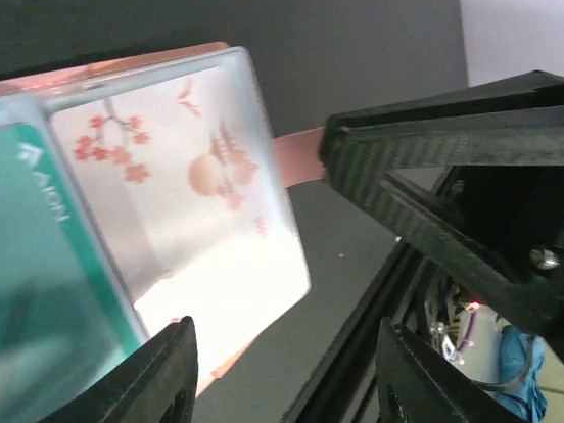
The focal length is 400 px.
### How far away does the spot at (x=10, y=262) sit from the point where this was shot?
3.2 inches.

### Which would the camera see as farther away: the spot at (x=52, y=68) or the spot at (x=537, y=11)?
The spot at (x=537, y=11).

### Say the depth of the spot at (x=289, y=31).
7.3 inches.

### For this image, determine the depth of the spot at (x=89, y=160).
3.8 inches.

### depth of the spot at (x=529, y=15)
20.7 inches.

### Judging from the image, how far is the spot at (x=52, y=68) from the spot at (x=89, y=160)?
1.0 inches.

